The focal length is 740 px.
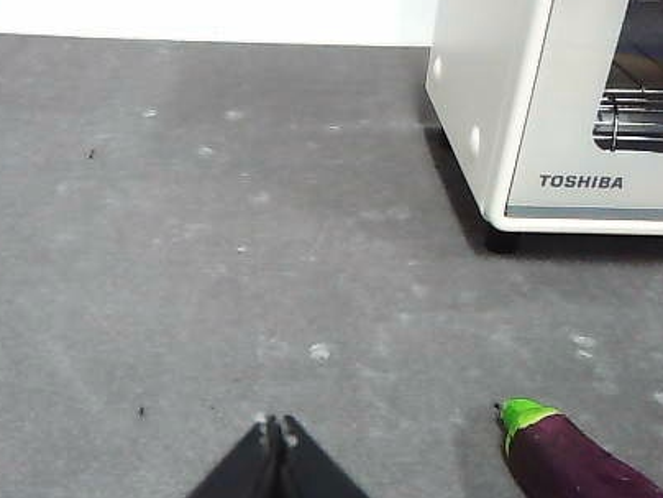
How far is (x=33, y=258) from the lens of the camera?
1.266 feet

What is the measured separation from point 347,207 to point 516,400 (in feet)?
0.63

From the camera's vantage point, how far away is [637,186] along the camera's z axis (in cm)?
38.4

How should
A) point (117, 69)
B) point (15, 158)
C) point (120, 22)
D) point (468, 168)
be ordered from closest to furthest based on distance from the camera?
point (468, 168)
point (15, 158)
point (117, 69)
point (120, 22)

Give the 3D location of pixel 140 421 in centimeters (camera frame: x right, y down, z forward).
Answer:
(-7.7, 6.9, 29.1)

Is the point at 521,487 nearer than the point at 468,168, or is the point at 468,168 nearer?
the point at 521,487

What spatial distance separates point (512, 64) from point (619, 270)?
0.13m

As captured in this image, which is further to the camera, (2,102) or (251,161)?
(2,102)

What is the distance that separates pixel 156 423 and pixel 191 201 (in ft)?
0.63

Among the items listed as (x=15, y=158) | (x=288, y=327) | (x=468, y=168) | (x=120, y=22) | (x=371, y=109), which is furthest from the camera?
(x=120, y=22)

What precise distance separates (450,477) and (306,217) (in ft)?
0.67

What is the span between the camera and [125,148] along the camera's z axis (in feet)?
1.69

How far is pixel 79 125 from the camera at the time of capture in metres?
0.54

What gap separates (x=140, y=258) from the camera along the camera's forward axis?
394mm

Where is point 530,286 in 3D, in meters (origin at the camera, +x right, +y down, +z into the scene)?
(0.103, 0.020, 0.395)

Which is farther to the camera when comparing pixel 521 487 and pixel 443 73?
pixel 443 73

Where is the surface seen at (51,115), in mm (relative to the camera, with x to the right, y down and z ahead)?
(-211, -100, 556)

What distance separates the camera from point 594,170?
37.8 cm

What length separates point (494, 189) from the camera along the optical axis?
1.259 feet

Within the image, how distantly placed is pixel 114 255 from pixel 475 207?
220mm

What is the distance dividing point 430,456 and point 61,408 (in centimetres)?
14.9

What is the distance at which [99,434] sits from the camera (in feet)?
0.93

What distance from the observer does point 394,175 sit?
50.3cm
